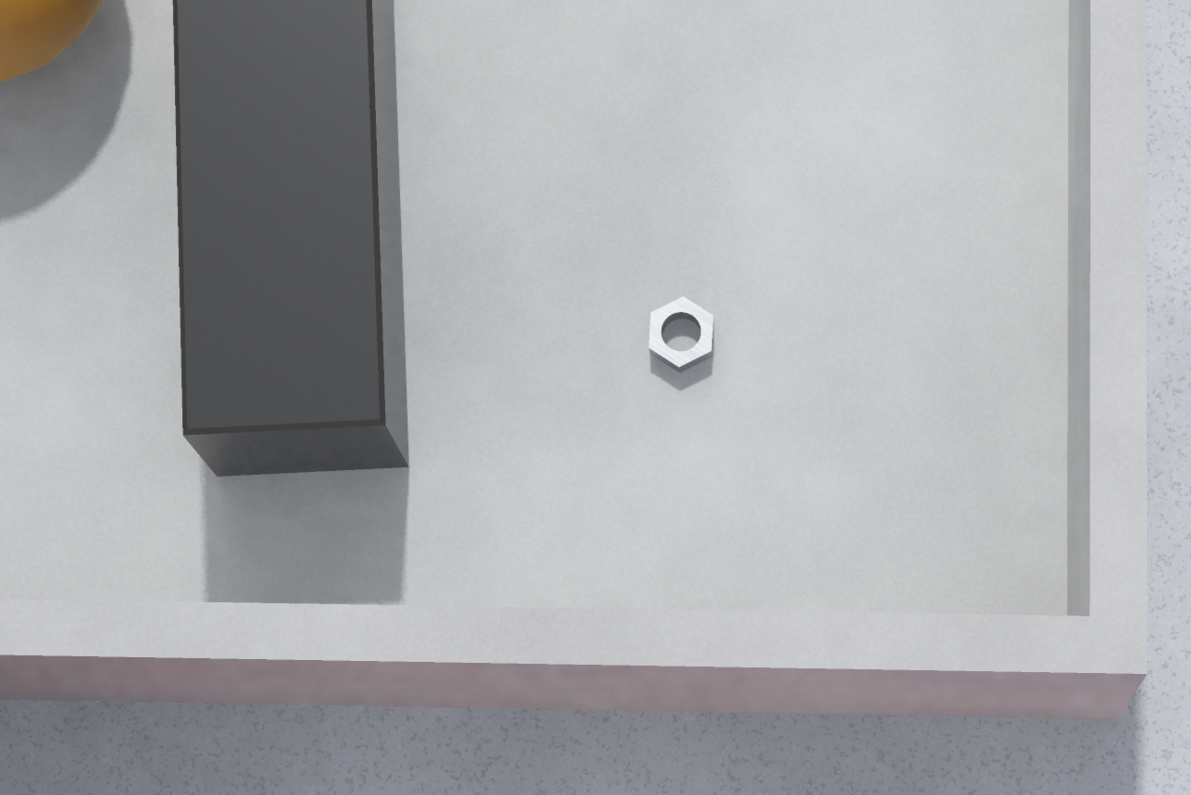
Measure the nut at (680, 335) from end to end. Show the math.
Actual span ≈ 1.6 cm
Endpoints: (679, 372), (683, 296)
Apparent span = √((683 - 679)² + (372 - 296)²) = 76 px
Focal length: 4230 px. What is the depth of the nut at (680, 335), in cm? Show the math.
Distance = focal length · actual span / apparent span = 4230 · 1.6 / 76 = 89.1 cm
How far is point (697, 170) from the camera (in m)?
0.878
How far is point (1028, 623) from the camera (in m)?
0.785
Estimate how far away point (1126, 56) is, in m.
0.804
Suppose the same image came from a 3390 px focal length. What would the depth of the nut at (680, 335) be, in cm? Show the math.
Distance = focal length · actual span / apparent span = 3390 · 1.6 / 76 = 71.4 cm
